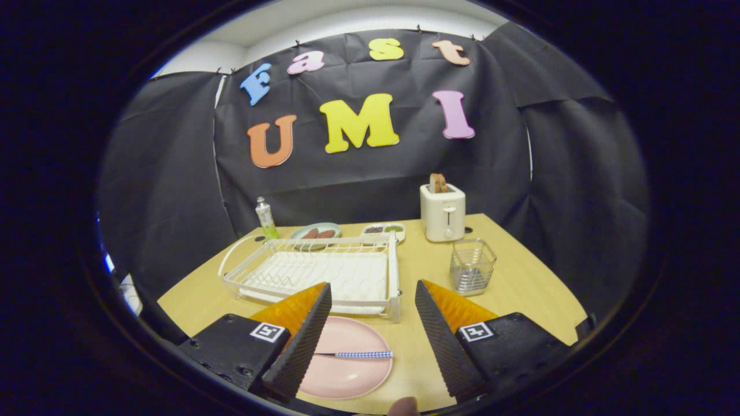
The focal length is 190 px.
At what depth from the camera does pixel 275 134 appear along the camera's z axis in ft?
2.58

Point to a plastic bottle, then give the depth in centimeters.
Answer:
(265, 218), 61.8 centimeters

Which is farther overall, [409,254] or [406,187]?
[406,187]

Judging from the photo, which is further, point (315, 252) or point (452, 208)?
point (315, 252)

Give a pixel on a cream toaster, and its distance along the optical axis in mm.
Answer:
(443,212), 511 mm

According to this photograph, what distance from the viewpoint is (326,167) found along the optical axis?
831 mm

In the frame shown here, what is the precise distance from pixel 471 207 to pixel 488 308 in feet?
2.27

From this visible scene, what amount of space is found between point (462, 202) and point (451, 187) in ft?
0.35

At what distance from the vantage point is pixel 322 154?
81.7 centimetres

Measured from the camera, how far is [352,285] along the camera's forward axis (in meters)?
0.39

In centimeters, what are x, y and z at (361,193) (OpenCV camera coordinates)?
(-6.6, -10.1, 85.4)

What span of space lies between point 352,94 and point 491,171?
80.8cm

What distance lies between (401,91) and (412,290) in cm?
93.9

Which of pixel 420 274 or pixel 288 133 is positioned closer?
pixel 420 274

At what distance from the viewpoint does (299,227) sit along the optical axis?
82.0cm

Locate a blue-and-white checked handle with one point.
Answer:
(361, 355)

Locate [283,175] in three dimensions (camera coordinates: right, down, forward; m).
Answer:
(-0.465, -0.212, 0.848)

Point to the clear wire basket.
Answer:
[472, 267]

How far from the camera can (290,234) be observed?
0.75 m

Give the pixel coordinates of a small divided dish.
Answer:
(383, 231)

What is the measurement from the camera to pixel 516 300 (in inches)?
9.44

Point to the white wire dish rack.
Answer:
(313, 271)

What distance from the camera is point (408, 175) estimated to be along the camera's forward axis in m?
0.82
